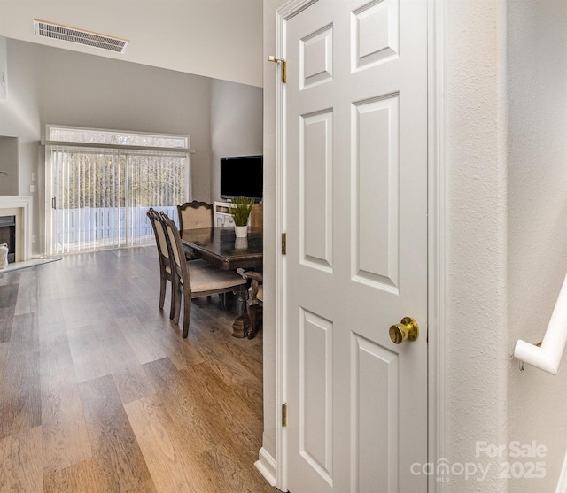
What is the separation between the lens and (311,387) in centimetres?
140

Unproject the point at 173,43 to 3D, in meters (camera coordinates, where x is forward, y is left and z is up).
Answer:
(3.65, 1.07, 1.96)

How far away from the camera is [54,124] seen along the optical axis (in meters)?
6.91

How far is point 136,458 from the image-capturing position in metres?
1.78

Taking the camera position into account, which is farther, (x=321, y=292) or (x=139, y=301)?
(x=139, y=301)

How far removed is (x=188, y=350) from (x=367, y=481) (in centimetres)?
207

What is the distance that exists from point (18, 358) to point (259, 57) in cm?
361

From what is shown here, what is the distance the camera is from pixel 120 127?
303 inches

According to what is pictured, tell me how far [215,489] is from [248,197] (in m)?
6.16

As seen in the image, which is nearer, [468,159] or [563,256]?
[468,159]

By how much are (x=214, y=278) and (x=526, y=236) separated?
9.29 feet

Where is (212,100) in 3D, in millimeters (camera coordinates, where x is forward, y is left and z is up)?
(8758, 1656, 3394)

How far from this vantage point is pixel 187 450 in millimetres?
1842

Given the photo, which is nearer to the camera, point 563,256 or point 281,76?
point 563,256

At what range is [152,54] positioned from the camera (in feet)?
12.7

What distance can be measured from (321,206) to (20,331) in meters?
3.32

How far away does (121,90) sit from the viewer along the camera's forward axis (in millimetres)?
7633

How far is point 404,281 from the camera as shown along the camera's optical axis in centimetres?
101

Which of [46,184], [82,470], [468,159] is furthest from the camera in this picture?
[46,184]

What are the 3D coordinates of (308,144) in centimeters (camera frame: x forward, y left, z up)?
(133, -9, 36)

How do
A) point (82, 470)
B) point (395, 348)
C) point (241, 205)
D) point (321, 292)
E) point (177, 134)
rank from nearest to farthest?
point (395, 348), point (321, 292), point (82, 470), point (241, 205), point (177, 134)

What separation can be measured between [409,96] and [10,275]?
638cm

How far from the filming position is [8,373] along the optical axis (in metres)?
2.58
